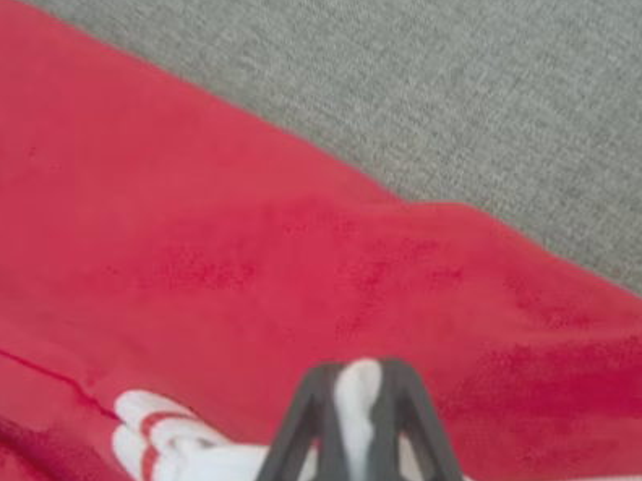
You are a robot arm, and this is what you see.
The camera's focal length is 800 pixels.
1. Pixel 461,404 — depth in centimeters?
About 15.1 centimeters
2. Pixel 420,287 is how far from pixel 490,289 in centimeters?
About 1.4 centimeters
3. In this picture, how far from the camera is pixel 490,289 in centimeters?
About 16.3 centimeters
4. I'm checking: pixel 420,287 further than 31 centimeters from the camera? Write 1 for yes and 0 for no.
0
